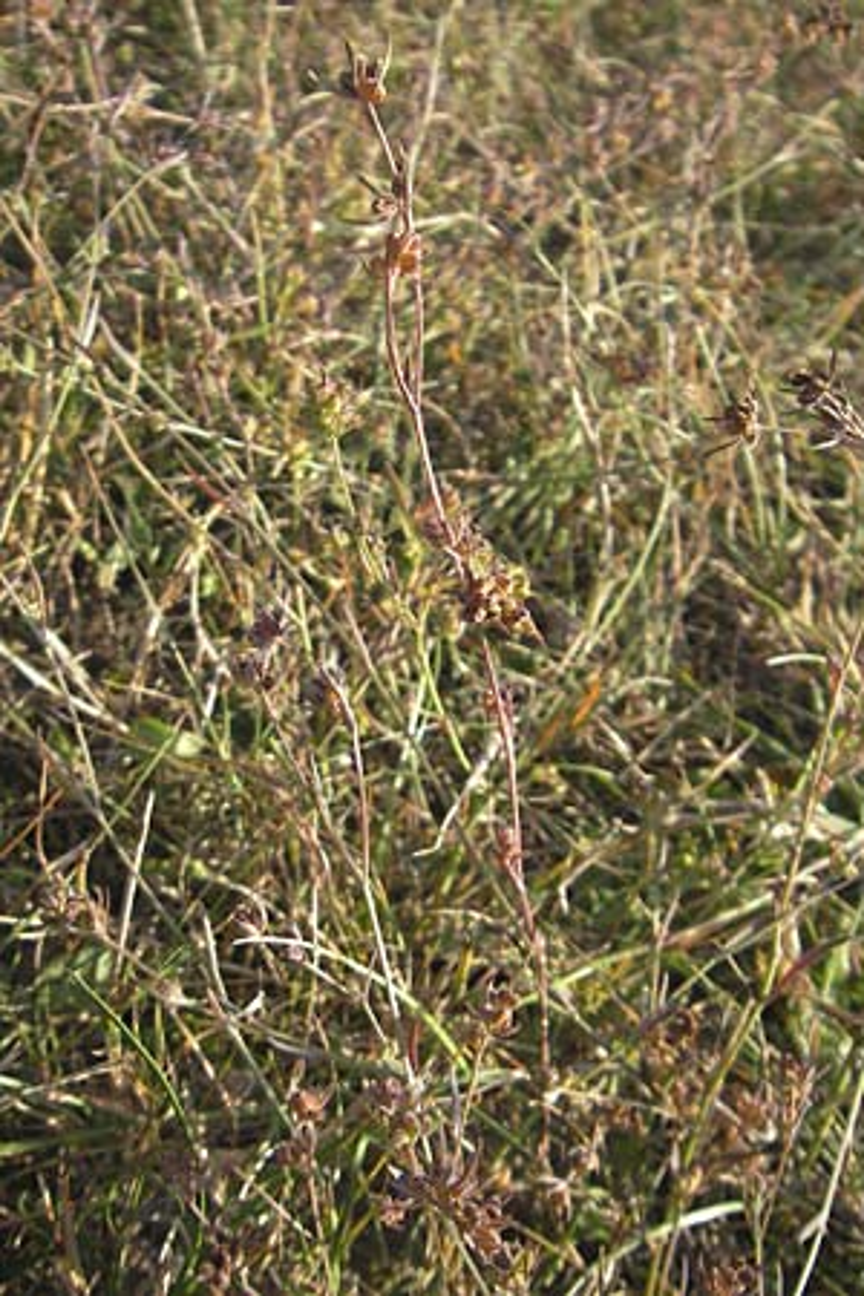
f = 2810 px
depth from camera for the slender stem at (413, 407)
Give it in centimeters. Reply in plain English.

Its depth is about 49.2 centimeters.

